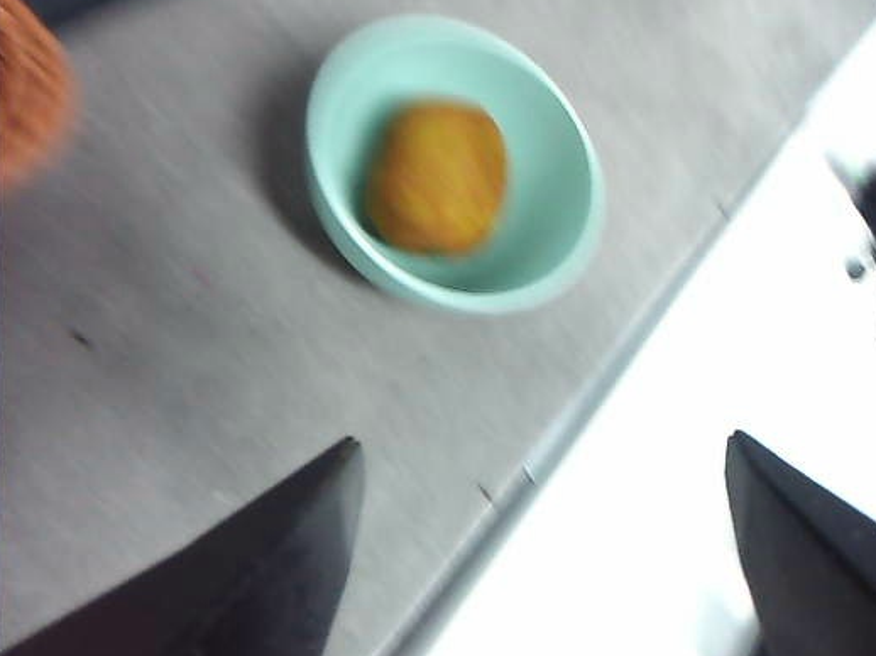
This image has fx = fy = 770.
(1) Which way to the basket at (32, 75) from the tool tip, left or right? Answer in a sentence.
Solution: With the gripper as reference, the basket at (32, 75) sits to the left.
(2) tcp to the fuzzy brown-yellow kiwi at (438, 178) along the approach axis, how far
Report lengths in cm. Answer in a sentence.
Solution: The forward distance from the fingertips along the approach axis to the fuzzy brown-yellow kiwi at (438, 178) is 19 centimeters.
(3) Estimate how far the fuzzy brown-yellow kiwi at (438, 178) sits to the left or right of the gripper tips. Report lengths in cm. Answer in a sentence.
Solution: The off-center distance of the fuzzy brown-yellow kiwi at (438, 178) from the gripper centerline is 4 centimeters to the left.
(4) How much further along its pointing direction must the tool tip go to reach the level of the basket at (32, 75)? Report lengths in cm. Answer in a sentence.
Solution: For the fingertips to be even with the basket at (32, 75), the arm must advance 12 centimeters.
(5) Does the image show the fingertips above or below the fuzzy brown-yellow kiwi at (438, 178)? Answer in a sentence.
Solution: The fingertips appear below the fuzzy brown-yellow kiwi at (438, 178) in the image.
